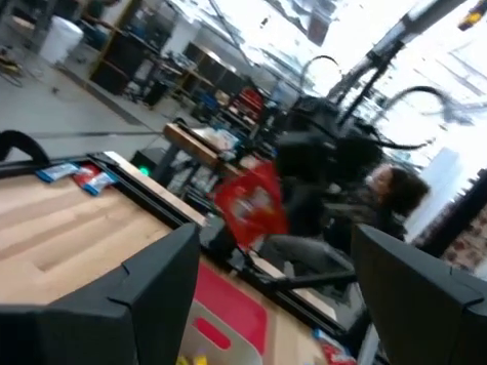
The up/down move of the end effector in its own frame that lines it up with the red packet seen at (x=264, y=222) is 10 centimeters down.
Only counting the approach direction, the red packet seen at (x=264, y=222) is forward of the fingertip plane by 21 centimeters.
